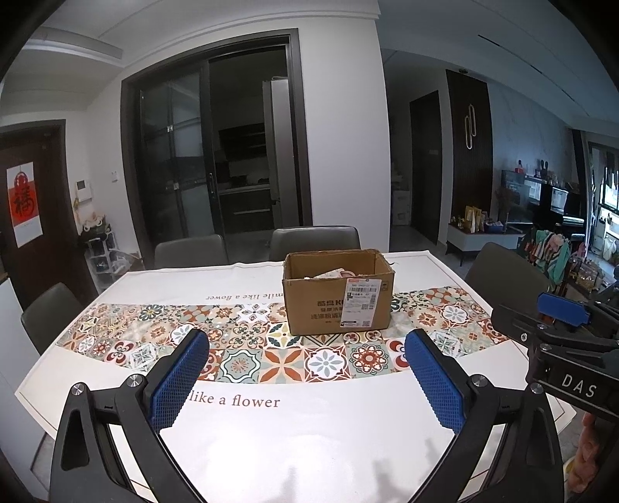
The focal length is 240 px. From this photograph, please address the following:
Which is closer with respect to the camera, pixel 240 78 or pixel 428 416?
pixel 428 416

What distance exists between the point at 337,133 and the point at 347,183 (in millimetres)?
364

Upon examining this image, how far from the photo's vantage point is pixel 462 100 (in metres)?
1.797

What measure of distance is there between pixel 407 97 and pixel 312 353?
13.087 feet

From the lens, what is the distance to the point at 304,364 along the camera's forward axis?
0.455m

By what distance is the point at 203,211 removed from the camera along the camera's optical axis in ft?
5.878

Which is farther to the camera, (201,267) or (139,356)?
(201,267)

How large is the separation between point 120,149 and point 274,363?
2139 mm

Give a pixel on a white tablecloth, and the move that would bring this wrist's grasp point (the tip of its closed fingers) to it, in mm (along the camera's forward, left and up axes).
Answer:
(271,426), offset (194, 59, -235)

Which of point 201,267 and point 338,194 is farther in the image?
point 338,194

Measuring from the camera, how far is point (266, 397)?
1.250 ft

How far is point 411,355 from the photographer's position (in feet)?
0.344

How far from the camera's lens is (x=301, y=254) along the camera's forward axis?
0.604 meters

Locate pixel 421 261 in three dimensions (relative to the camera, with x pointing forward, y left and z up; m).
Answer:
(0.853, -0.448, 0.007)

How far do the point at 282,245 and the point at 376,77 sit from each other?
1.404m

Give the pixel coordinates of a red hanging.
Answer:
(24, 201)

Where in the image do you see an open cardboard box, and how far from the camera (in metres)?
(337,294), 0.485 metres

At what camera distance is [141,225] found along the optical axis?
5.687 ft

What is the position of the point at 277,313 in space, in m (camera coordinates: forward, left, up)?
(0.626, 0.079, -0.135)

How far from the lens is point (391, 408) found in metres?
0.335
